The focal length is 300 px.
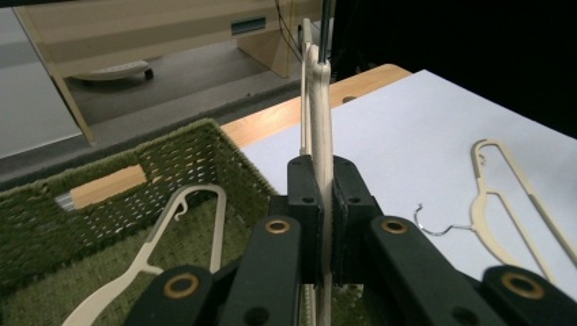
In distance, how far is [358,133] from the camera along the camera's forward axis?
0.547m

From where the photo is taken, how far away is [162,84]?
1.751 meters

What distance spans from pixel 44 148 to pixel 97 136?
20.4cm

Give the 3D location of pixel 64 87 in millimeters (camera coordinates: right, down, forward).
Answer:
(-903, -305, 1180)

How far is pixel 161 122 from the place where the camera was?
1.492 m

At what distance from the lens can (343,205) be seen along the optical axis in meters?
0.080

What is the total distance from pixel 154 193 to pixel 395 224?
0.340m

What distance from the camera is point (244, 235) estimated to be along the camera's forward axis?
1.217 ft

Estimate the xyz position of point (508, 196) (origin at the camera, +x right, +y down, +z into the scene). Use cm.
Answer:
(34.2, 5.2, 45.6)

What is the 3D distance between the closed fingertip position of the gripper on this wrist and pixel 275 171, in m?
0.350

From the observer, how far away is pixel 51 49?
3.597ft

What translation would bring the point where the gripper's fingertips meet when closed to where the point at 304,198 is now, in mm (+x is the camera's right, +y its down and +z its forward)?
(-5, 2, -32)

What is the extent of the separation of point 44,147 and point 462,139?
1.542 m

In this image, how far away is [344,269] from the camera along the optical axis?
0.082 m

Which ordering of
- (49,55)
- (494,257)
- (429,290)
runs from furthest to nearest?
(49,55), (494,257), (429,290)

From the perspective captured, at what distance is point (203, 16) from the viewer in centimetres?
137.6

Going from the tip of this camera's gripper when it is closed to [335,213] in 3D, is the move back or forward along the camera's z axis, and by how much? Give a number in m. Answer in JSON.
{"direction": "back", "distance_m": 0.028}

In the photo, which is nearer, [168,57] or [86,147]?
[86,147]

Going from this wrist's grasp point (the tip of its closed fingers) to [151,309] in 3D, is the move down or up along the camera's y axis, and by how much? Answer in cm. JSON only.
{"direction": "down", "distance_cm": 1.8}

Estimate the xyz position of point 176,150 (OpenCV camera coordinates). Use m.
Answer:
(-0.130, -0.015, 0.340)

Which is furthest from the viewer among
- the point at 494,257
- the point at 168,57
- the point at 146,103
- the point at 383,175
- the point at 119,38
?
the point at 168,57

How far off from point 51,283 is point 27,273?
2.6 centimetres

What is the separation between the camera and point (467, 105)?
2.125 ft

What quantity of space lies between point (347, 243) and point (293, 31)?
1.828 metres

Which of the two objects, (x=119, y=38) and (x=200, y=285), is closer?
(x=200, y=285)

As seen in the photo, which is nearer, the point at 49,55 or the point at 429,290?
the point at 429,290

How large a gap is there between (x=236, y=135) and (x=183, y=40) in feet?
3.483
